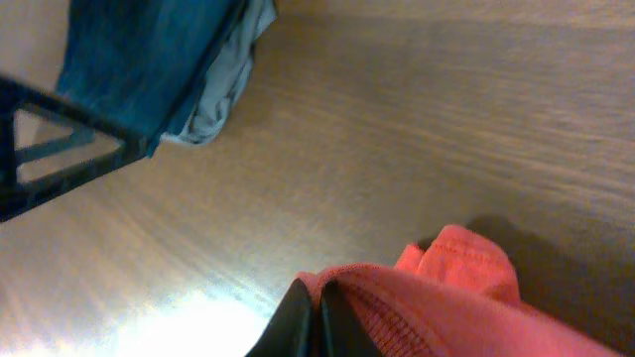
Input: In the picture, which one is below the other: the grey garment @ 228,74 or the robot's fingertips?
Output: the robot's fingertips
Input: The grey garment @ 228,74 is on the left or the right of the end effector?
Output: left
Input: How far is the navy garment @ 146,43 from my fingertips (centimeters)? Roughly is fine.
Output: 30
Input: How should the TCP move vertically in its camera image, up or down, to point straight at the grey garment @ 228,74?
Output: up
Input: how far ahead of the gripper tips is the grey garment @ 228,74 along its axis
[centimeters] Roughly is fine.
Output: 24
